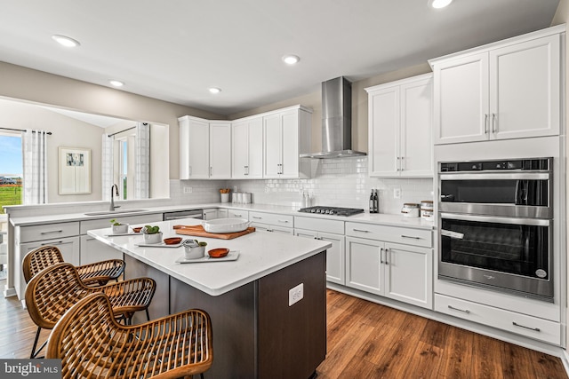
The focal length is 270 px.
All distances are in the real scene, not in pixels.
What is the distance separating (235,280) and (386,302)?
2319 mm

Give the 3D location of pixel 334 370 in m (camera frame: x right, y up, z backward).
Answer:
(0.35, -1.28, -1.90)

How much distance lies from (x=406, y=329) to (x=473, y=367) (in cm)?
57

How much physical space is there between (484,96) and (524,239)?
46.6 inches

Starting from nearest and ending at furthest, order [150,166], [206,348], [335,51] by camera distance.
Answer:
[206,348], [335,51], [150,166]

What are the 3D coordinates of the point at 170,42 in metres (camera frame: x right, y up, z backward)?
(-1.10, 1.43, -2.61)

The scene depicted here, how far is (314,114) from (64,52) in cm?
307

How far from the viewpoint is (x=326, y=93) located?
362 centimetres

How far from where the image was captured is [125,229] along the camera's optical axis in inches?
85.2

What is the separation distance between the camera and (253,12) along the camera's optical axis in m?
2.18

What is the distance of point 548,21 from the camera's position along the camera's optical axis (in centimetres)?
230

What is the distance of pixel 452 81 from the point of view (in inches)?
94.6

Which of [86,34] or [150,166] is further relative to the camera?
[150,166]

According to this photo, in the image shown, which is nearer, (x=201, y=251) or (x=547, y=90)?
(x=201, y=251)

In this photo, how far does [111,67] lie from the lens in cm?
314

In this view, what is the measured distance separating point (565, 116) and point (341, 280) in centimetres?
241

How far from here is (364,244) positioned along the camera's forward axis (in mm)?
2965

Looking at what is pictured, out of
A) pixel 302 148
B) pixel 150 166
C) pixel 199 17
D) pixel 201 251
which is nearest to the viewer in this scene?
pixel 201 251

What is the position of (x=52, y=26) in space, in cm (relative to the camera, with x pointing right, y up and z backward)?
(-199, 140, -232)

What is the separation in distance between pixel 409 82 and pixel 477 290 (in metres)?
2.14

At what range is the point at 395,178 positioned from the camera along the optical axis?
11.0ft

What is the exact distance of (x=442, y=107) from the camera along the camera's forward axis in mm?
2461

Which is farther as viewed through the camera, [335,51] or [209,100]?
[209,100]
